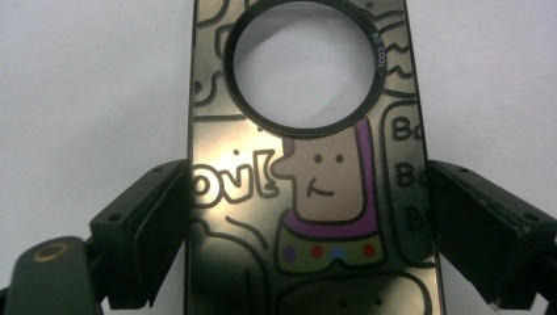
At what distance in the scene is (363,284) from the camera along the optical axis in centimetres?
7.8

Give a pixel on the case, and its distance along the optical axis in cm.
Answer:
[309, 171], 8.4 cm

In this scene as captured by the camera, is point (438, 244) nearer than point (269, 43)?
Yes

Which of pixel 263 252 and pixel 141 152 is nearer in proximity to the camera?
pixel 263 252

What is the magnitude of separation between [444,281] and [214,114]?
91mm

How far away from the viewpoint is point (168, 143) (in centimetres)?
10.9

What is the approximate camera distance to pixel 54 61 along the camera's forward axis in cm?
11.5

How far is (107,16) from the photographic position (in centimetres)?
11.9

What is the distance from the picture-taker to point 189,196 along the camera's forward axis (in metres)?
0.083

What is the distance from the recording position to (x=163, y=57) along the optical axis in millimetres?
116

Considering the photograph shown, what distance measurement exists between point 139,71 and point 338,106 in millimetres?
81

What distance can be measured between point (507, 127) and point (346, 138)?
0.074 m

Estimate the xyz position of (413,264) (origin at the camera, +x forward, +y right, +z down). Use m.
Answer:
(0.080, 0.038, 0.030)

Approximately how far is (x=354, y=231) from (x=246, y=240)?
3.0 centimetres

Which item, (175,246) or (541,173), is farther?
(541,173)

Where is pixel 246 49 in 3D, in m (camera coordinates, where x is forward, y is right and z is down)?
(0.115, -0.013, -0.044)

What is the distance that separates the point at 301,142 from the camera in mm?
85

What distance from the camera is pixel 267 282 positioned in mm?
78
